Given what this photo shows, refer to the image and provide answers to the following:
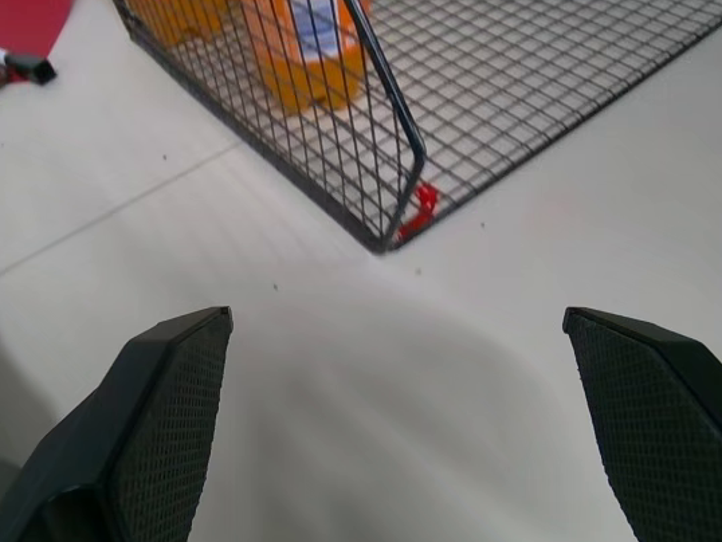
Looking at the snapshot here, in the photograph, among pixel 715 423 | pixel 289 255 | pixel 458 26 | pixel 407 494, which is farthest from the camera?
pixel 458 26

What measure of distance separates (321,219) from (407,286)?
0.05 metres

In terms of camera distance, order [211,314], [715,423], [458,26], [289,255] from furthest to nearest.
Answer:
[458,26]
[289,255]
[211,314]
[715,423]

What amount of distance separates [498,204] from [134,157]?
0.19m

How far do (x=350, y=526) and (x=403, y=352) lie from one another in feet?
0.20

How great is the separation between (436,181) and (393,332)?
0.08 metres

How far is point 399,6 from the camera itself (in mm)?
346

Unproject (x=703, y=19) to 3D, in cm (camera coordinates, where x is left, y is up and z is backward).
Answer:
(-19.7, 14.5, -30.9)

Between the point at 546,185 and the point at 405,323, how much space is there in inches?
3.79

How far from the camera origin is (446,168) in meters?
0.25

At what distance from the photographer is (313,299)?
0.693 feet

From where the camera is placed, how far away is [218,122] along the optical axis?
0.943ft

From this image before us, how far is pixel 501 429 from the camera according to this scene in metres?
0.17

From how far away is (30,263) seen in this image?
0.24 metres

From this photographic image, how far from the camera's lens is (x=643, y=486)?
77mm

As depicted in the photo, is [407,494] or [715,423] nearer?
[715,423]

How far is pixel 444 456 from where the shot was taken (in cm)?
16.9

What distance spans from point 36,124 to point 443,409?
28.3 centimetres

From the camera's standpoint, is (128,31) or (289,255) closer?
(289,255)

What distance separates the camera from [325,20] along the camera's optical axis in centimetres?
23.4

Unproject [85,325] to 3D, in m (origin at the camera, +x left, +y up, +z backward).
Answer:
(0.113, -0.022, -0.214)

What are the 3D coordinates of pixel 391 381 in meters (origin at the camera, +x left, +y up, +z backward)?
(-0.011, -0.039, -0.186)

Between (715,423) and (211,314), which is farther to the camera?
(211,314)
